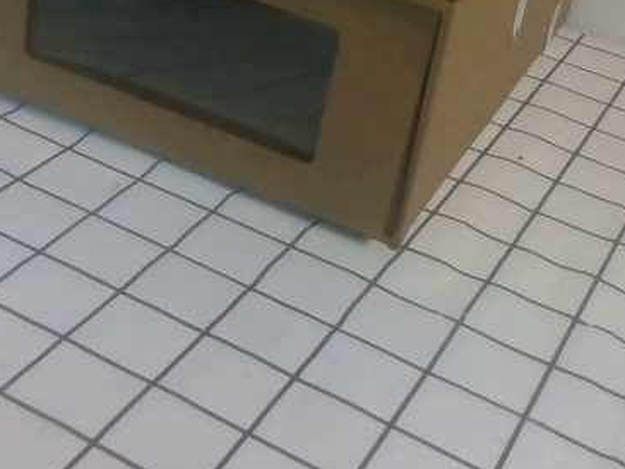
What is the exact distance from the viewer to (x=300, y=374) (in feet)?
1.508

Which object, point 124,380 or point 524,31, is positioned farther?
point 524,31

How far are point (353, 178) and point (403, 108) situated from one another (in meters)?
0.050

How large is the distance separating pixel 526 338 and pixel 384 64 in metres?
0.149

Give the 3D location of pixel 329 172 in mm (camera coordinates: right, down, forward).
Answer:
(9, -32, 526)

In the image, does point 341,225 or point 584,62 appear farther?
point 584,62

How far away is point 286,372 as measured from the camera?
0.459 metres

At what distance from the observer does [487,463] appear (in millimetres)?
433

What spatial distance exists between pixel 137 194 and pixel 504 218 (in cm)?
20.2

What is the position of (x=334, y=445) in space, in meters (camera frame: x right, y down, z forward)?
(0.009, 0.087, 0.429)

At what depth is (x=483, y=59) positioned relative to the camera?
555 millimetres

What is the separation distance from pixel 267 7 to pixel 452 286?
0.167 m

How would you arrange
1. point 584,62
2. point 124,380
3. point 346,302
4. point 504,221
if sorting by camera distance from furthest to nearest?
point 584,62, point 504,221, point 346,302, point 124,380

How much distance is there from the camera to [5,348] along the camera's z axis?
449 millimetres

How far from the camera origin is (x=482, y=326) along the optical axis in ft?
1.644

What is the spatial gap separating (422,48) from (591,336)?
0.164 metres

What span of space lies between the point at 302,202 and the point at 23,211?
14.1 centimetres

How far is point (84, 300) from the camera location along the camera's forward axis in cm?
47.9

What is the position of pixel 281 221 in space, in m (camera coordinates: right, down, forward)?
(-0.016, -0.007, 0.546)

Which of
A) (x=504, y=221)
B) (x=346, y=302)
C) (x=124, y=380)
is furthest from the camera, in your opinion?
(x=504, y=221)

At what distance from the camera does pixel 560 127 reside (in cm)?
66.7

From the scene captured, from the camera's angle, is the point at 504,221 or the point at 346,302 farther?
the point at 504,221

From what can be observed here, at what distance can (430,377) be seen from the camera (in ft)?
1.537
